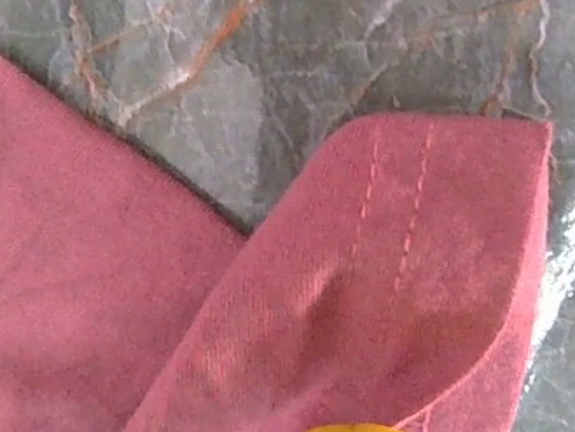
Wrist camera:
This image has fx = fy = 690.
Query: Tell me how far into the scene the spot at column 126, row 189 sits, measured from the camera.
Result: 10.7 cm.
Query: Distance, the spot at column 568, row 123 to the spot at column 353, row 49?
Result: ~3.2 cm
Query: How far does the camera sit from the spot at column 378, row 11?
Result: 9.1 cm or so.
Query: What's the 3D distance the spot at column 458, row 278 to the spot at column 378, row 11?
Result: About 3.9 cm apart.
Query: is the spot at column 418, row 139 closer than 7 cm to the camera
Write 1 for yes and 0 for no.
Result: 0
Query: Please tell me the depth of the spot at column 184, row 352 as seen from the camera.
Result: It's about 10.7 cm away.
Query: What's the z-distance of the spot at column 568, row 123 from the camera?
Result: Depth: 9.3 cm.
